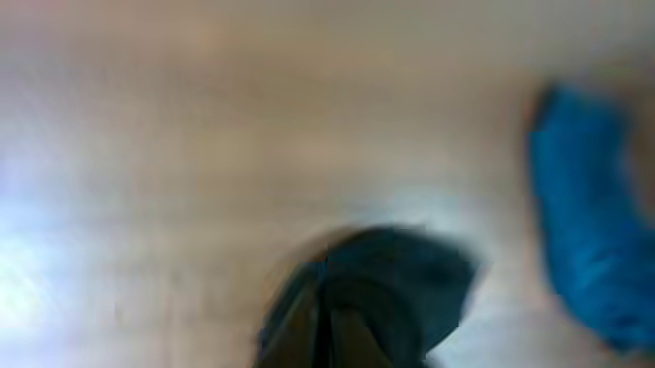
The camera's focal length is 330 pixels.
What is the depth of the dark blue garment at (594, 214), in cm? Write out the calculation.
Physical span ≈ 43.2 cm
Edge pixels: (573, 89), (616, 346)
Apparent span = √((616 − 573)² + (346 − 89)²) = 261 px
Distance from the camera = focal length × physical span / apparent span = 330 × 43.2 / 261 = 54.6 cm
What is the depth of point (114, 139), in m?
0.321
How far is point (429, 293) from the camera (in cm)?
40.1
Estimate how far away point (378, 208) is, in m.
0.415
